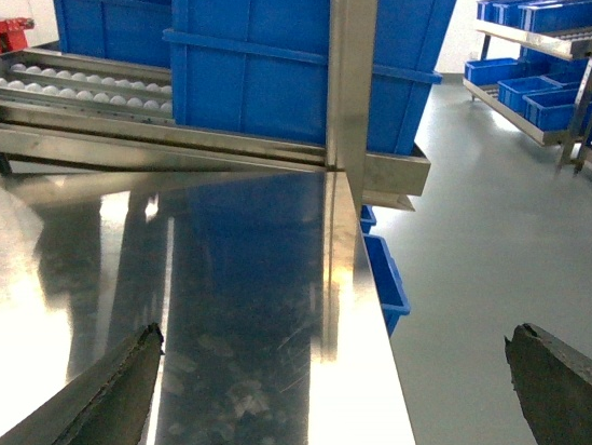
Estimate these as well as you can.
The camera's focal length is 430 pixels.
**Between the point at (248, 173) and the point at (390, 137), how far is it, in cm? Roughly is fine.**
28

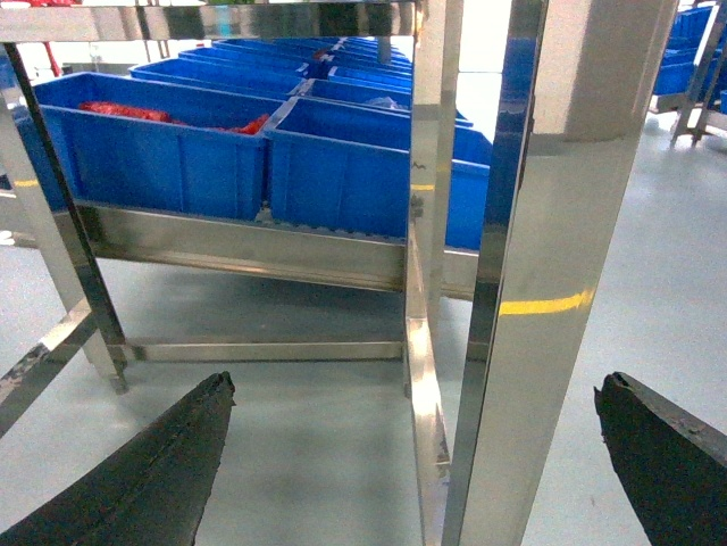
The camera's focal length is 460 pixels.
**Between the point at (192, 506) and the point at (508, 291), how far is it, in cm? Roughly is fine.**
14

